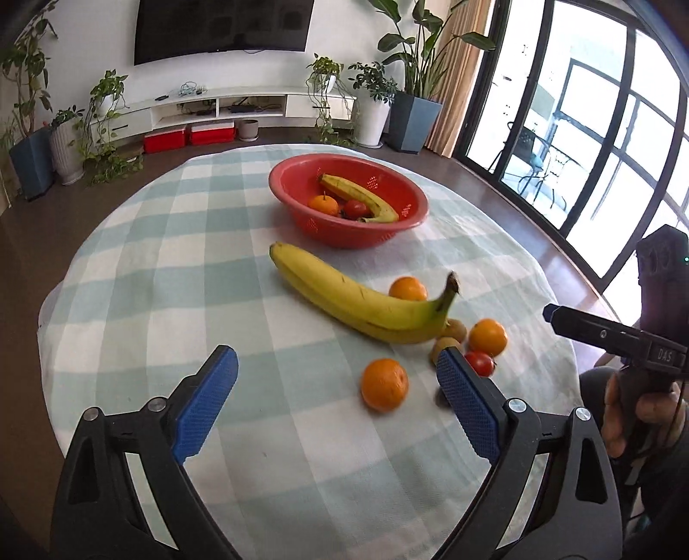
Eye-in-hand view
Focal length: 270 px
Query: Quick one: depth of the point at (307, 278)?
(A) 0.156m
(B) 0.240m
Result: (B) 0.240m
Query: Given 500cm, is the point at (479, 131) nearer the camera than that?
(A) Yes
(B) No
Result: (A) Yes
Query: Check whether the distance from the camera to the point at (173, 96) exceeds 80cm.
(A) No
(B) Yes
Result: (B) Yes
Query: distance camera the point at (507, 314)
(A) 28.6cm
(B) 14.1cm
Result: (A) 28.6cm
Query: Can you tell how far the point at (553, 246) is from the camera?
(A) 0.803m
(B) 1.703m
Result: (B) 1.703m
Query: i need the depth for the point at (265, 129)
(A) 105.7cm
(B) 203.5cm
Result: (B) 203.5cm
